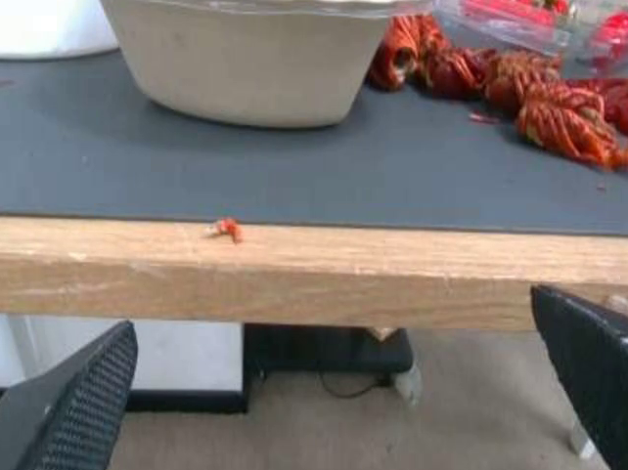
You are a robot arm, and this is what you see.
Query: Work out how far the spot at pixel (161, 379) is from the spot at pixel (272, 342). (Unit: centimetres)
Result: About 28.3 cm
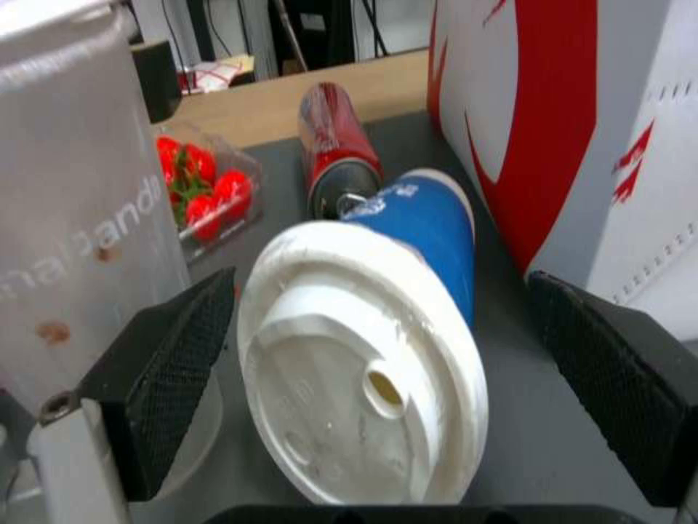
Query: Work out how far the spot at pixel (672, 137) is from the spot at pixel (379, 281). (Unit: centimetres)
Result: About 11.4 cm
